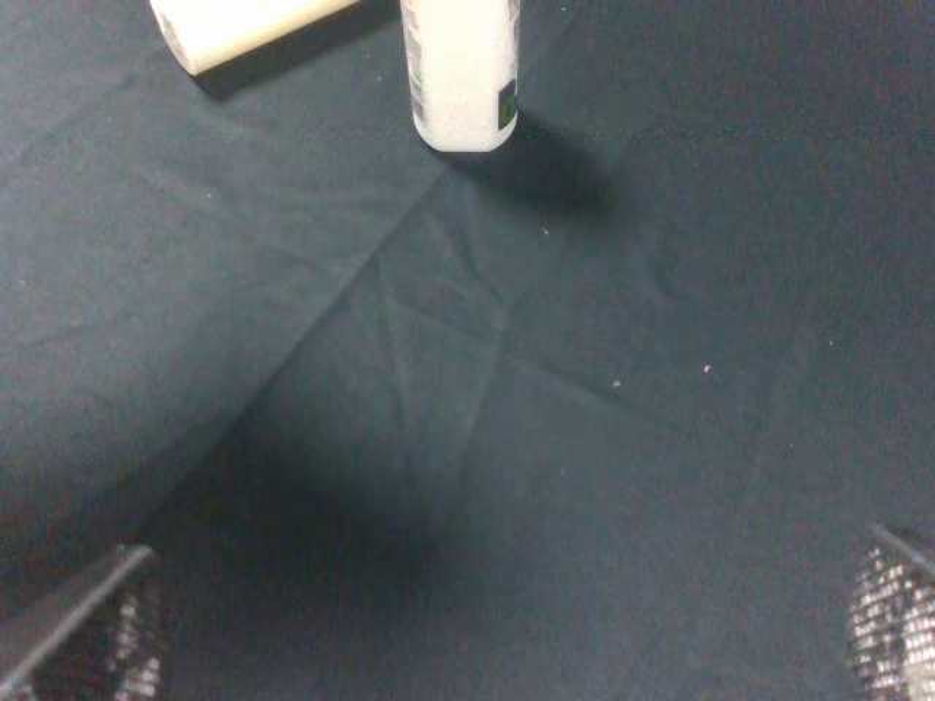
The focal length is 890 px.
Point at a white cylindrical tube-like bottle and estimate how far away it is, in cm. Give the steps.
Pixel: (462, 43)
Edges: (409, 75), (517, 75)
Size in pixels = 517 - 409 = 108 px
Physical size ≈ 5.5 cm
Depth = focal length * physical size / size in pixels = 890 * 5.5 / 108 = 45.3 cm
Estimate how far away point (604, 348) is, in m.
0.420
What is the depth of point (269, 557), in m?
0.369
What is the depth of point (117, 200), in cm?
47.6
